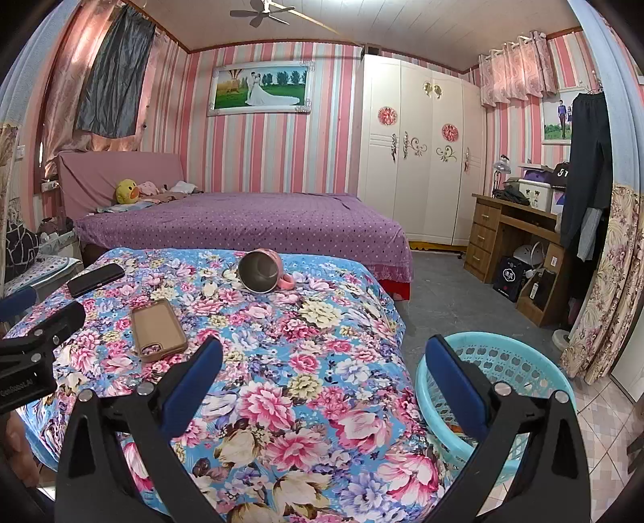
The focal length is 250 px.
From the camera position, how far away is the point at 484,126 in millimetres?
2203

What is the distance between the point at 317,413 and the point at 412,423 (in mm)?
97

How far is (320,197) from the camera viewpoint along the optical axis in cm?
227.5

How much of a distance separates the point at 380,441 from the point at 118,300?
1.596 ft

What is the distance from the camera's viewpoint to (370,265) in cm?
117.7

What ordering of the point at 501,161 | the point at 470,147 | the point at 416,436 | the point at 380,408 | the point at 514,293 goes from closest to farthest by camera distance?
the point at 416,436 → the point at 380,408 → the point at 514,293 → the point at 501,161 → the point at 470,147

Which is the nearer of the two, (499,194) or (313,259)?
(313,259)

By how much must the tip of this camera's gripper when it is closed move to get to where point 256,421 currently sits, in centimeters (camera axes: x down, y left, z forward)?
(11.5, 6.4, 6.9)

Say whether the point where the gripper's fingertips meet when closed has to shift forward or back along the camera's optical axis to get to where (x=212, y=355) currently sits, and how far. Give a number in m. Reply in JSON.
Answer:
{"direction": "back", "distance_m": 0.033}

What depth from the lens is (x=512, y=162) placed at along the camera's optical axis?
1.912 m

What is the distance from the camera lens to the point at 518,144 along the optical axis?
177.2 centimetres

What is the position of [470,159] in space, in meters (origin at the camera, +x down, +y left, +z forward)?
(-1.213, -1.717, 2.331)

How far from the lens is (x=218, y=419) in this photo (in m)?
0.190

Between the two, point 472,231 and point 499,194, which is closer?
point 499,194

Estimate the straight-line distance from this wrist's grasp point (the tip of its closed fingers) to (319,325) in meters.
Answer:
0.235

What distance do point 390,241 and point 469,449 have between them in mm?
1053

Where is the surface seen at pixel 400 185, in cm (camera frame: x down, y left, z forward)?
(-82.5, -81.5, 241.8)

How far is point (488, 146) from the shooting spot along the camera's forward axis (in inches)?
89.93

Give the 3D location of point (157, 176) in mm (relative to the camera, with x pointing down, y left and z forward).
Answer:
(-979, 1833, 2184)

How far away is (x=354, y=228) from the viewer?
3.742ft

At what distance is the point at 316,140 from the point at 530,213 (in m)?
2.459

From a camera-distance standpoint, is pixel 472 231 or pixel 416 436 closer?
pixel 416 436

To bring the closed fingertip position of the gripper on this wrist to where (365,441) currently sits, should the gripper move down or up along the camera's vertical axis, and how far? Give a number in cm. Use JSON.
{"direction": "down", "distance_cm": 12.4}

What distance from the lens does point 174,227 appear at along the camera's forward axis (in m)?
1.082

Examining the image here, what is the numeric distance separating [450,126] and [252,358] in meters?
2.964

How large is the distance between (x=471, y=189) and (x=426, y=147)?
755 millimetres

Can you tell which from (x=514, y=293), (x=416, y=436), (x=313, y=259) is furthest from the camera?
(x=514, y=293)
